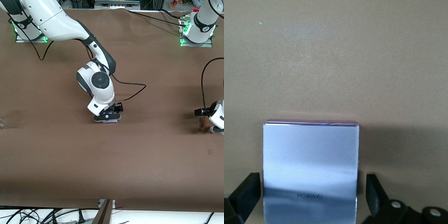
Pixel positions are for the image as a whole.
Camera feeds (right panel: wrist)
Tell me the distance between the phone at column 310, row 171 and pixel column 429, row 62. Around 12.9 cm
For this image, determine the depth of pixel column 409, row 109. Around 15.1 cm
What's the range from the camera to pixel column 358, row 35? Around 14.9 cm
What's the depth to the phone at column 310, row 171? Around 13.9 cm
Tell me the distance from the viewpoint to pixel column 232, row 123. Around 15.3 cm
